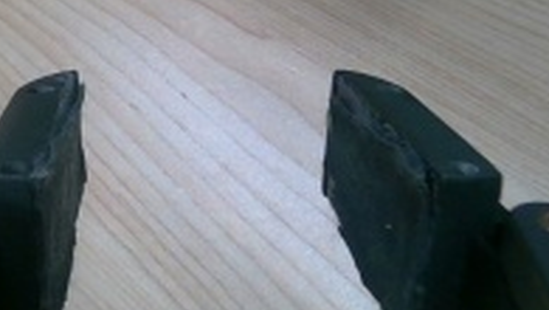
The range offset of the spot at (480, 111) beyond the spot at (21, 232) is 0.12m.
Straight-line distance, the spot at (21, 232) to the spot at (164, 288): 0.11m.
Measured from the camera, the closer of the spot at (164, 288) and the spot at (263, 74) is the spot at (164, 288).
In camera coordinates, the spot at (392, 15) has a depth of 0.21m.
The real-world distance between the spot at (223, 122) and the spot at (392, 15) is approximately 0.07m.
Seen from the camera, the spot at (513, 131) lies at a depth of 0.19m.
